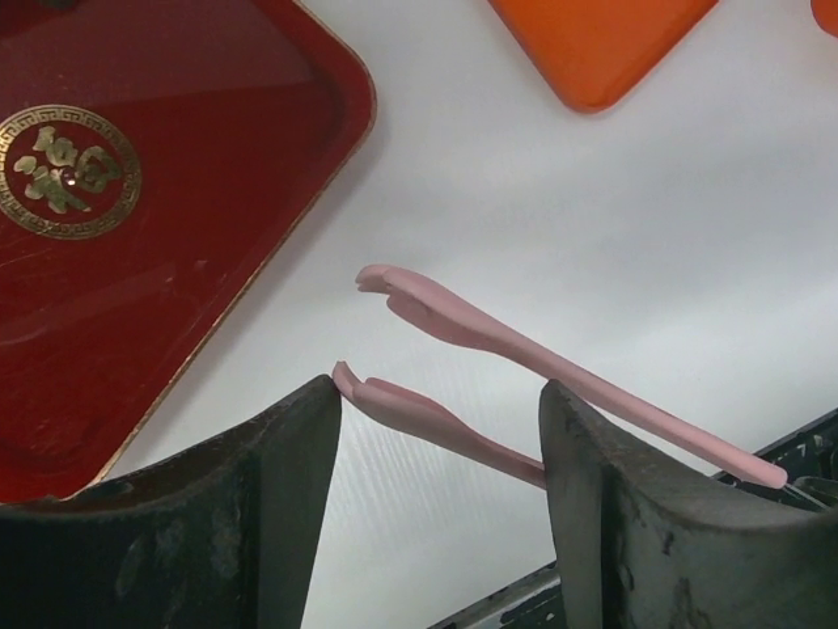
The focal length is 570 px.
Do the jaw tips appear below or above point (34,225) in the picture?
below
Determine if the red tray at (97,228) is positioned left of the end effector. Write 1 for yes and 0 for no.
1
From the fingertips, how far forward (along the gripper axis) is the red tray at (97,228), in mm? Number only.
98
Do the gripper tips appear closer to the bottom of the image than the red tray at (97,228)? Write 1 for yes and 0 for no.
1
